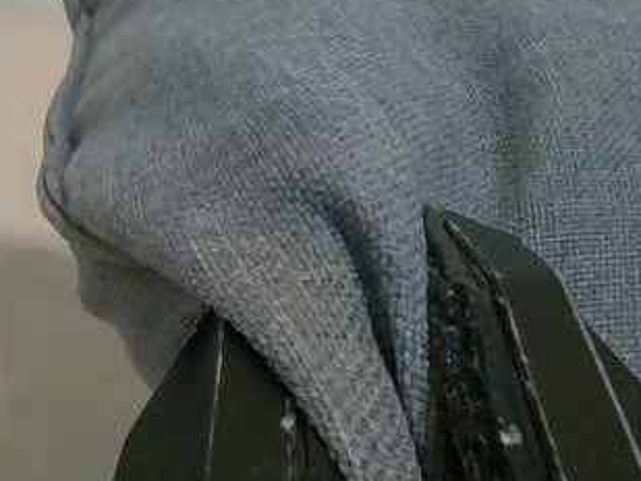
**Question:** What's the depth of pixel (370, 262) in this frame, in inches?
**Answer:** In camera coordinates, pixel (370, 262) has a depth of 3.2 inches.

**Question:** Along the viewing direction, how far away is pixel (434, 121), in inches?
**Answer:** Pixel (434, 121) is at a depth of 4.5 inches.

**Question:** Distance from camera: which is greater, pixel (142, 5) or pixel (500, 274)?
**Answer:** Given pixel (142, 5) and pixel (500, 274), the farther one from the lens is pixel (142, 5).

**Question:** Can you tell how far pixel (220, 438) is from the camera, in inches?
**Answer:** The depth of pixel (220, 438) is 2.6 inches.

